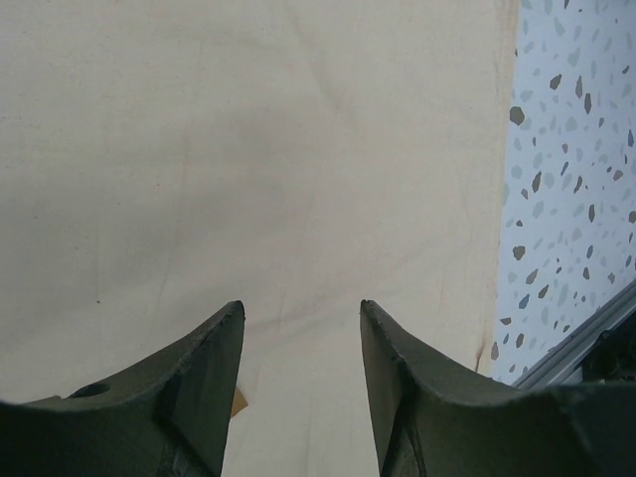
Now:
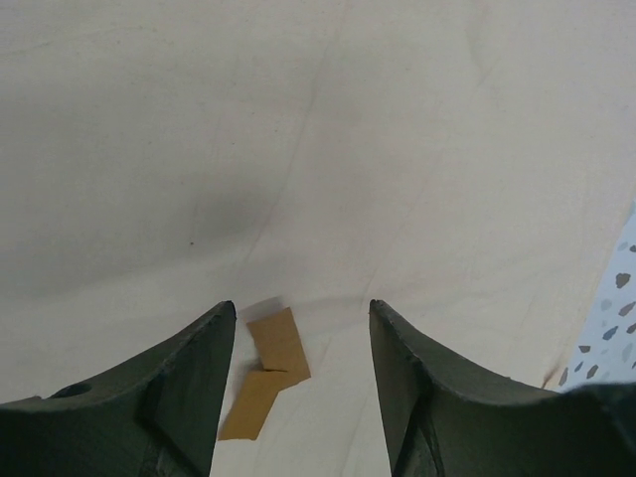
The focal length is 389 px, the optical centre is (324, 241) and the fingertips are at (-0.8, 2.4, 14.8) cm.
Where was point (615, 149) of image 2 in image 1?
[473, 143]
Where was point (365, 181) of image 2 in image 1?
[254, 212]
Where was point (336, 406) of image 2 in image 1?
[282, 428]
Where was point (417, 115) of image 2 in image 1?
[288, 146]
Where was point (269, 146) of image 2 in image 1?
[155, 198]
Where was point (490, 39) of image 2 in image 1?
[334, 73]
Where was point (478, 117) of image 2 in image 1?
[343, 138]
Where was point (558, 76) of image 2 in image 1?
[403, 92]
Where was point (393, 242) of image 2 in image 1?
[295, 262]
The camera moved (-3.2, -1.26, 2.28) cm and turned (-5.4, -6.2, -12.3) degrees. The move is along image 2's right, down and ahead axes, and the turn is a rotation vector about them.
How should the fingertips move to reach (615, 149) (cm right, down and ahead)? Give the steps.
Match in image 1: (473, 143)
Lens distortion: small
Corrected for the turn = (473, 143) rotated by (5.4, 6.2, 12.3) degrees = (551, 139)
Shift in x = 551 - 615 = -64 px
Pixels from centre = 551 - 324 = 227 px
Depth = (focal length × move right - pixels from centre × move ahead) / shift = (389 × (-3.2) - 227 × 2.28) / (-64) = (-1244.8 - 517.56) / (-64) = -1762.36 / (-64) = 27.5 cm
Right of the camera ≈ 20.9 cm
Down from the camera ≈ -6.6 cm
Offset = (right, down, depth) - fingertips = (20.9, -6.6, 27.5) - (-0.8, 2.4, 14.8) = (21.7, -9.0, 12.7) cm
If I closed now, would that point be between the fingertips? no
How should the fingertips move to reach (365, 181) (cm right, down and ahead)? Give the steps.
Match in image 1: (254, 212)
Lens distortion: small
Corrected for the turn = (254, 212) rotated by (5.4, 6.2, 12.3) degrees = (308, 166)
Shift in x = 308 - 365 = -57 px
Pixels from centre = 308 - 324 = -16 px
Depth = (focal length × move right - pixels from centre × move ahead) / shift = (389 × (-3.2) - (-16) × 2.28) / (-57) = (-1244.8 - (-36.48)) / (-57) = -1208.32 / (-57) = 21.2 cm
Right of the camera = (x - centre x) × depth / focal length = (365 - 324) × 21.2 / 389 = 2.2 cm
Down from the camera = (y - centre y) × depth / focal length = (181 - 241) × 21.2 / 389 = -3.3 cm
Offset = (right, down, depth) - fingertips = (2.2, -3.3, 21.2) - (-0.8, 2.4, 14.8) = (3.0, -5.7, 6.4) cm
If I closed now, would that point be between the fingertips? no
